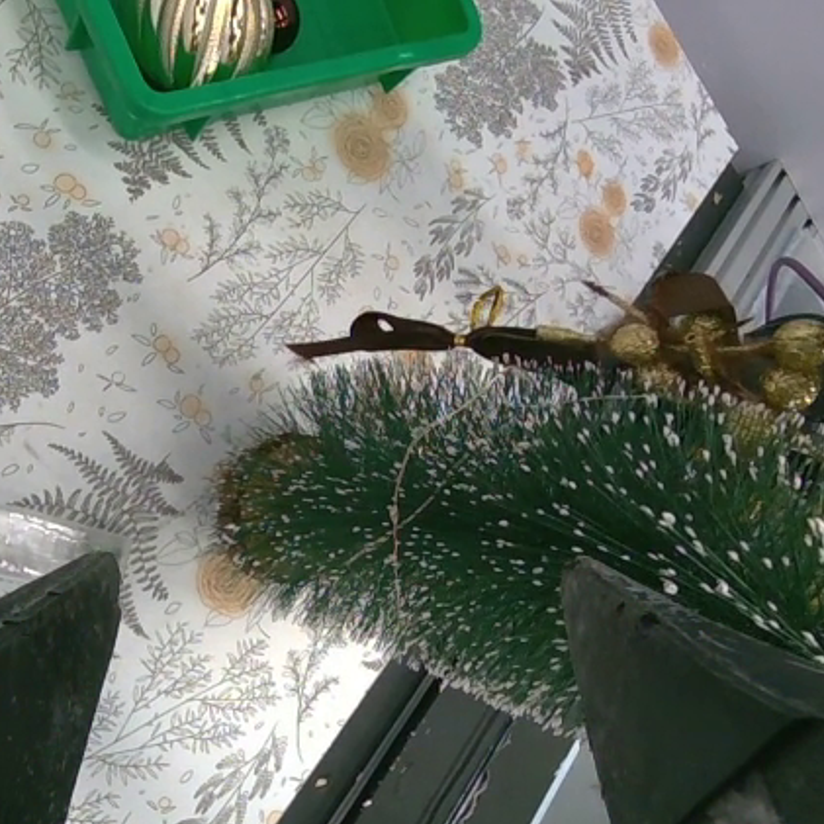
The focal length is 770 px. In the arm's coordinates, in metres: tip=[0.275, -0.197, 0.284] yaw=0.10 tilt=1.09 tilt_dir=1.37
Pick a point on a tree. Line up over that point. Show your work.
Tree: pixel (413, 505)
Where the gripper would land: (66, 575)
Offset right in the picture ≈ 0.062 m
Offset up in the picture ≈ 0.022 m
Picture right, in the arm's axes = (cos(yaw), sin(yaw)) = (cos(0.10), sin(0.10)) = (0.995, 0.100)
Picture up, in the arm's axes = (-sin(yaw), cos(yaw)) = (-0.100, 0.995)
Move = offset right · picture right + offset up · picture up = 0.062 · (0.995, 0.100) + 0.022 · (-0.100, 0.995) = (0.059, 0.028) m
New position = tip + move = (0.275, -0.197) + (0.059, 0.028) = (0.334, -0.169) m
Distance to move = √(0.059² + 0.028²) = 0.065 m
Lined up before the move (within 0.02 m)? 0.065 ≥ 0.02, so no
